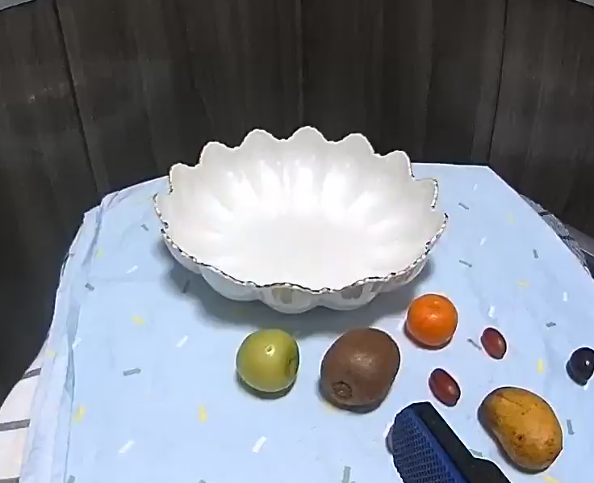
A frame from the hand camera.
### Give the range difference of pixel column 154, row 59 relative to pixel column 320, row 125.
around -26.6 cm

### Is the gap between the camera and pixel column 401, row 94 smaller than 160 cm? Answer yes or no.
yes

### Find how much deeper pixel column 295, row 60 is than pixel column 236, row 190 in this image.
around 30.5 cm

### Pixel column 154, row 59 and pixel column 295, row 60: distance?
around 29.8 cm

